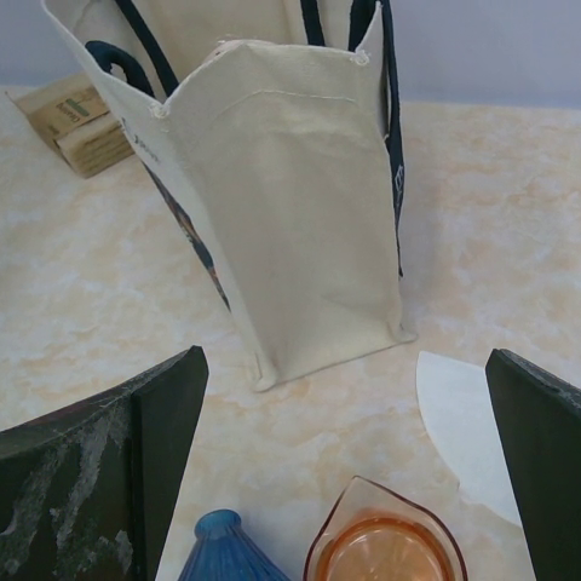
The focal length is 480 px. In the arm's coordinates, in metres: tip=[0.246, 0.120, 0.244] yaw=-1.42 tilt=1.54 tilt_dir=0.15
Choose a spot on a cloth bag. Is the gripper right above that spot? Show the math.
Cloth bag: at (254, 105)
Where the gripper would land: (361, 472)
Offset right in the image ≈ -0.053 m
Offset up in the image ≈ 0.165 m
Image right, in the arm's axes = (cos(yaw), sin(yaw)) = (cos(-1.42), sin(-1.42)) = (0.150, -0.989)
Image up, in the arm's axes = (-sin(yaw), cos(yaw)) = (0.989, 0.150)
Move = offset right × image right + offset up × image up = -0.053 × (0.150, -0.989) + 0.165 × (0.989, 0.150) = (0.155, 0.077) m
New position = tip + move = (0.246, 0.120) + (0.155, 0.077) = (0.401, 0.197) m
Length of the move = √(0.155² + 0.077²) = 0.173 m
Lined up (within 0.02 m)? 0.173 ≥ 0.02, so no
